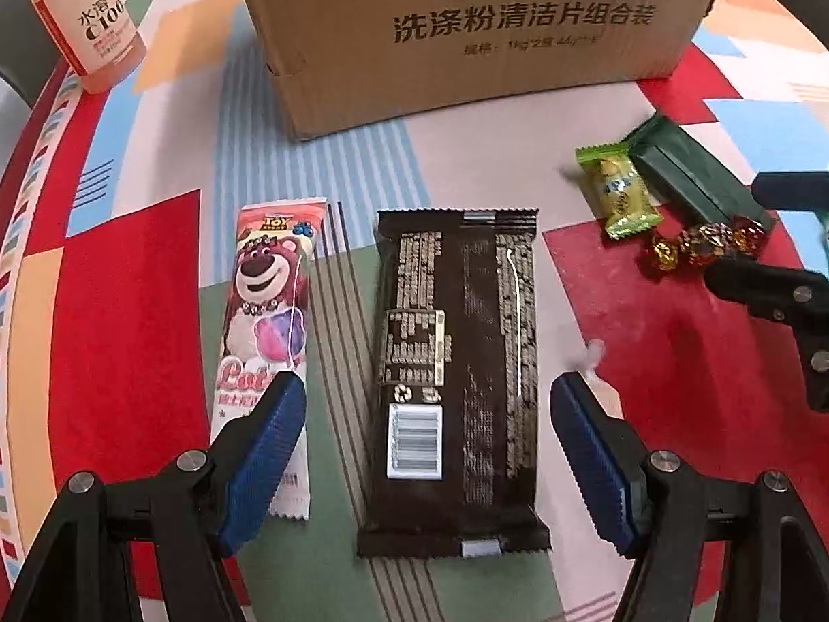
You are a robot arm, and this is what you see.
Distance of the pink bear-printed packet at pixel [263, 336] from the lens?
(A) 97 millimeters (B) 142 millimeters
(B)
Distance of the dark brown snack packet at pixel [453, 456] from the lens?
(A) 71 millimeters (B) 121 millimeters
(B)
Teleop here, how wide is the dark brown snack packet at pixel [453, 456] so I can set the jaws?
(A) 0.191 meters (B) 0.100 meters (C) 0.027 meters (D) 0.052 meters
(D)
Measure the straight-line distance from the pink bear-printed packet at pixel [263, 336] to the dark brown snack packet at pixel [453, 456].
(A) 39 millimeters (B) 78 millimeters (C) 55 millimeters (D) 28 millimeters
(B)
